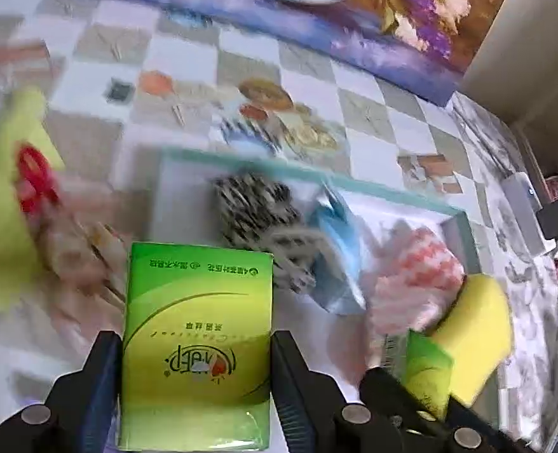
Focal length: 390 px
What is the depth value of the point near (9, 212)? A rough figure will do.
0.17 metres
What's the front-to-back distance from the point near (79, 250) to the leopard scrunchie near (250, 202), relative to the camera? A rough figure will do.
0.05 metres
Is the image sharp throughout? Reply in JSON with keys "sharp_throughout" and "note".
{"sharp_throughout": false, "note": "Parts of the photo are blurry, especially on the left side."}
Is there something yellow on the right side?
Yes, there is.
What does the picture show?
A gripper's black fingers are around a shiny green and yellow-green item over a pale tray with a teal rim, which holds bunched fabric items on a patterned surface.
